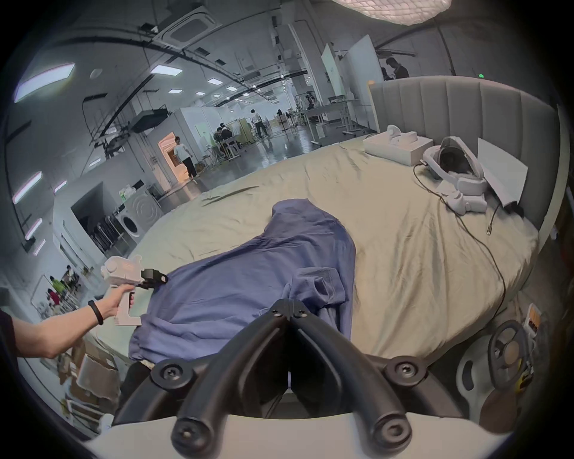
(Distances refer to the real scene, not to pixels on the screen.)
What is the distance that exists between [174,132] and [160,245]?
7.435 meters

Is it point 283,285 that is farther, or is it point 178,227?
point 178,227

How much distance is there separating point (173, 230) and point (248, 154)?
182.92 inches

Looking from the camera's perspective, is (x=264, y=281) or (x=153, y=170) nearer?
(x=264, y=281)

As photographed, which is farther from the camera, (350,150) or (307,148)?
(307,148)

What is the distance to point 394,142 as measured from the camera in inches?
21.89

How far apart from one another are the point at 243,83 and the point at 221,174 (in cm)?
453.5

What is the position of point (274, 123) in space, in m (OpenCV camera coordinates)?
(-0.496, -4.183, 5.893)

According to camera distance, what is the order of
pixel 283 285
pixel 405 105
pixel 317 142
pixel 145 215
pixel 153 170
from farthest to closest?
pixel 153 170 → pixel 317 142 → pixel 145 215 → pixel 405 105 → pixel 283 285

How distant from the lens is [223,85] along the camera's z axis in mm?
5065

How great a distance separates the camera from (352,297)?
25.6 centimetres

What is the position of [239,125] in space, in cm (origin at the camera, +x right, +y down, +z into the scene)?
(-184.5, -403.1, 566.8)

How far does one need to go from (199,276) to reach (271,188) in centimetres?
47.8

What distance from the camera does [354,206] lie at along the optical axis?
1.463 feet

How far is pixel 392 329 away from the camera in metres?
0.193

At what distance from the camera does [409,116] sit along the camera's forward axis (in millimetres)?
567

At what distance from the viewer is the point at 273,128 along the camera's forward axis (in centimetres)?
592.4

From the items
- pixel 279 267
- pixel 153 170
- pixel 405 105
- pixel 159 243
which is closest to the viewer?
pixel 279 267

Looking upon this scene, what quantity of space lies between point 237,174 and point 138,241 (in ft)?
7.905

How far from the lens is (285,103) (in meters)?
5.604

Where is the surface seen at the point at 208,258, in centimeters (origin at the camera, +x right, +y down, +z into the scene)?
(-24.0, 8.9, 47.8)

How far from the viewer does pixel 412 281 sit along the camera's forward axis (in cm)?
23.5

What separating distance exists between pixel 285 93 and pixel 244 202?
23.129ft
